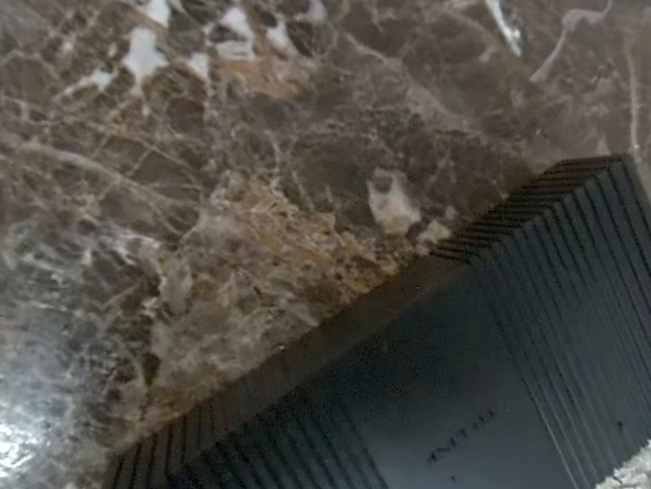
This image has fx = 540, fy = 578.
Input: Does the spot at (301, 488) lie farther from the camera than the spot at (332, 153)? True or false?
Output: False.
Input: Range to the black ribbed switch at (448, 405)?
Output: 0.116 metres, roughly.
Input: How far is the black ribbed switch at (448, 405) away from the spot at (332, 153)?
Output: About 0.063 metres.
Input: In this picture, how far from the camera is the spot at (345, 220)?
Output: Around 0.138 metres.
